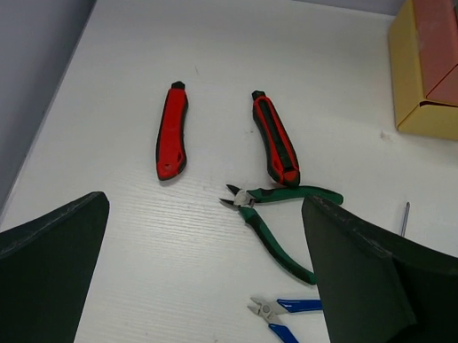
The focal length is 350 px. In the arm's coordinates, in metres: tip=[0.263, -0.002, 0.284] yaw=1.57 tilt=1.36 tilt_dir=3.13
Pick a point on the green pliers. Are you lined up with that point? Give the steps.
Green pliers: pixel (245, 198)
Where the gripper would land, going straight down: (200, 286)
Gap right in the image ≈ 0.054 m
Gap up in the image ≈ 0.102 m
Image right, in the arm's axes = (cos(yaw), sin(yaw)) = (cos(1.57), sin(1.57)) = (0.001, 1.000)
Image up, in the arm's axes = (-sin(yaw), cos(yaw)) = (-1.000, 0.001)
Move = gap right * image right + gap up * image up = 0.054 * (0.001, 1.000) + 0.102 * (-1.000, 0.001) = (-0.102, 0.054) m
Goal = tip + move = (0.263, -0.002) + (-0.102, 0.054) = (0.161, 0.052) m
Distance to move = sqrt((-0.102)^2 + 0.054^2) = 0.115 m
Lined up (within 0.02 m)? 0.115 >= 0.02, so no
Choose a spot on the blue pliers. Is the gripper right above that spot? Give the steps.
Blue pliers: pixel (265, 309)
Where the gripper would land, going straight down: (200, 286)
Gap right in the image ≈ 0.074 m
Gap up in the image ≈ -0.025 m
Image right, in the arm's axes = (cos(yaw), sin(yaw)) = (cos(1.57), sin(1.57)) = (0.001, 1.000)
Image up, in the arm's axes = (-sin(yaw), cos(yaw)) = (-1.000, 0.001)
Move = gap right * image right + gap up * image up = 0.074 * (0.001, 1.000) + (-0.025) * (-1.000, 0.001) = (0.025, 0.074) m
Goal = tip + move = (0.263, -0.002) + (0.025, 0.074) = (0.288, 0.072) m
Distance to move = sqrt(0.025^2 + 0.074^2) = 0.078 m
Lined up (within 0.02 m)? 0.078 >= 0.02, so no
